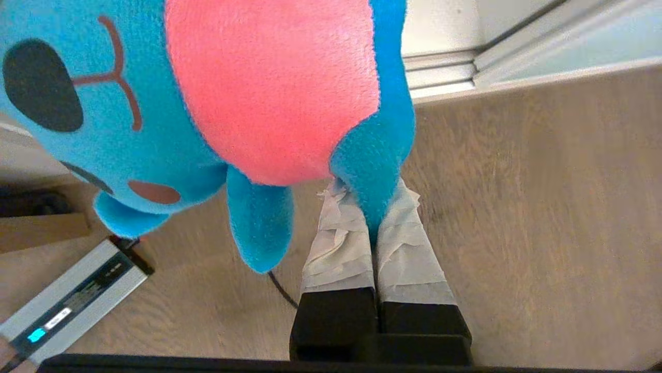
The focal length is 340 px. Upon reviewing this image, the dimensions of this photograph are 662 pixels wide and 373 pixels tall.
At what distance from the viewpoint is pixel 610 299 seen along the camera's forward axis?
1.013 metres

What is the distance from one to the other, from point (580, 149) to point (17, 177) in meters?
1.341

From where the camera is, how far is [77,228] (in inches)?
23.50

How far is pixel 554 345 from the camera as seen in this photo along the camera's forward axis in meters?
0.947

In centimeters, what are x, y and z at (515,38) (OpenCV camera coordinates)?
(37.5, -30.8, 67.8)

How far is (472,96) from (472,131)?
3.66 inches

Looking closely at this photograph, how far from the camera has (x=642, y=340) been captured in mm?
1041

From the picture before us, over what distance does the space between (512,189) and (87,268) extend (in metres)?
1.006

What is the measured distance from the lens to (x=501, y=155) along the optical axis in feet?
3.026

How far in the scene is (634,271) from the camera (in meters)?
1.045

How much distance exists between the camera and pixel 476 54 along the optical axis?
812 millimetres

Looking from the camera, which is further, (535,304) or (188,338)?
(535,304)

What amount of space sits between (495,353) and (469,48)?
78.5 cm

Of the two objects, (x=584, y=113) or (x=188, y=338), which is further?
(x=584, y=113)

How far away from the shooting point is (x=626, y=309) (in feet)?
3.376

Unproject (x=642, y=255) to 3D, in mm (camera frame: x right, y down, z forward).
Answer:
(987, 206, 1057)

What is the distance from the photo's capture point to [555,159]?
97.6 cm

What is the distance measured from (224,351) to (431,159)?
656 mm

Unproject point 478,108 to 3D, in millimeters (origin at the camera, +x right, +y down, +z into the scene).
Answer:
(400, -223, 907)

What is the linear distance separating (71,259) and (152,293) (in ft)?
0.527

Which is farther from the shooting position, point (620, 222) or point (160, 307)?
point (620, 222)
